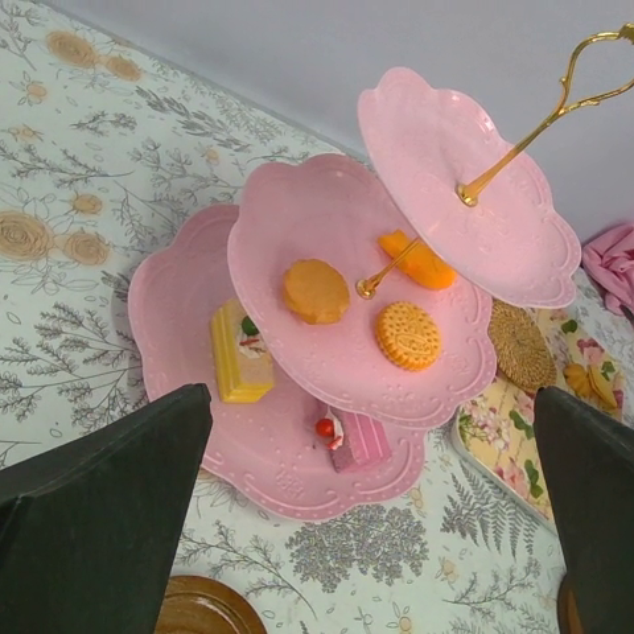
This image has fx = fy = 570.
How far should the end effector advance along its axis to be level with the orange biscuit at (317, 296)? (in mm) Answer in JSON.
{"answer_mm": 143}
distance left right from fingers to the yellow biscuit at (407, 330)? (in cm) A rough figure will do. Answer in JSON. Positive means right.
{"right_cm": 2}
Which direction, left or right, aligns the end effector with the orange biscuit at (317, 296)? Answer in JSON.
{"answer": "left"}
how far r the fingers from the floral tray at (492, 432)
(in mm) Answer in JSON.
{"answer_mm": 415}
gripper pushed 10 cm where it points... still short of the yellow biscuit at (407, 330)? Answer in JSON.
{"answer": true}
